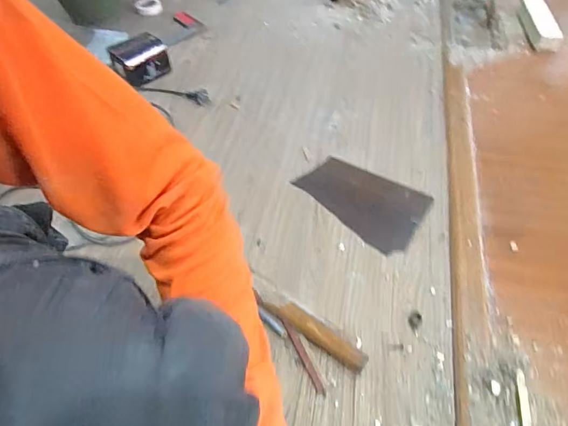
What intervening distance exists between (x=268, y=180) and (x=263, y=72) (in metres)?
0.455

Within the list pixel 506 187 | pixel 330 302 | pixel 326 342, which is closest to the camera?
pixel 326 342

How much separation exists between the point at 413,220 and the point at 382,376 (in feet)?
0.971

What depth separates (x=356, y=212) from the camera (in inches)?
31.48

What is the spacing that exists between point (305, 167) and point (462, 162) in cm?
31.0

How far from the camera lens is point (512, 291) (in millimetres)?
674

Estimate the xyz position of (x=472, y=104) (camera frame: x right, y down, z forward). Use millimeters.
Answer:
(429, -246, 977)

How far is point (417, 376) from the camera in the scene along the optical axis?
59.8 cm

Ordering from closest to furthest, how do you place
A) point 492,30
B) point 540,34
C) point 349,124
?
point 349,124 < point 540,34 < point 492,30

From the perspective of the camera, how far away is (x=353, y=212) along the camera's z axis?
2.625ft

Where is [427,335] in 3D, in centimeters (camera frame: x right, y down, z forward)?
(21.2, 18.1, 63.5)

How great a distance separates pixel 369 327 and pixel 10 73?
56.3cm

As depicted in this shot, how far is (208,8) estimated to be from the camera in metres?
1.327

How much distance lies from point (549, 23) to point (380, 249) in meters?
0.815

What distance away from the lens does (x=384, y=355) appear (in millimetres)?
619

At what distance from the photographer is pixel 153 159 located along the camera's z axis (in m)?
0.308

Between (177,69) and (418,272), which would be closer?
(418,272)

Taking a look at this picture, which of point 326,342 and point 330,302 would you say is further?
point 330,302

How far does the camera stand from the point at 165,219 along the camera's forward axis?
0.333m

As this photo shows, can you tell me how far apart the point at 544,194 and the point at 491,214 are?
12.9 cm

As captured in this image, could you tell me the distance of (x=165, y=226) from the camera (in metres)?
0.333

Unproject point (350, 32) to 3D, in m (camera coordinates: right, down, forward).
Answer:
(0.191, -0.517, 1.229)
